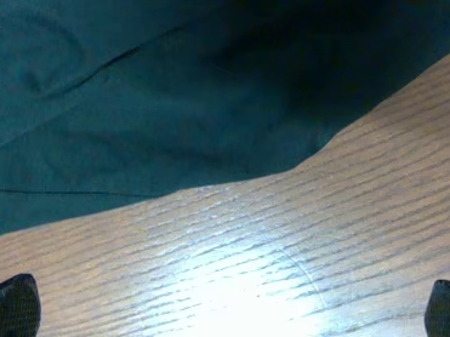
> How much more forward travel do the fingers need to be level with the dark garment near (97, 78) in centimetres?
13cm
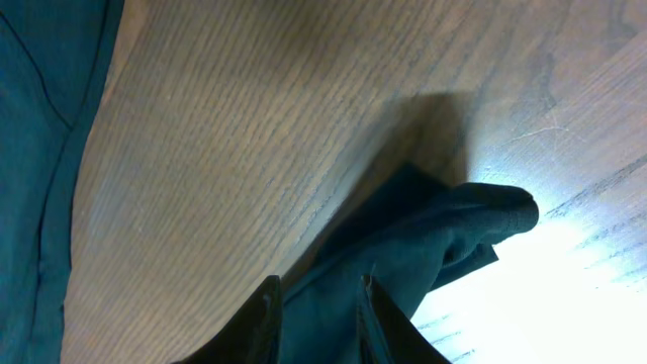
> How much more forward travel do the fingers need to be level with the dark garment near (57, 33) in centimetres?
12cm
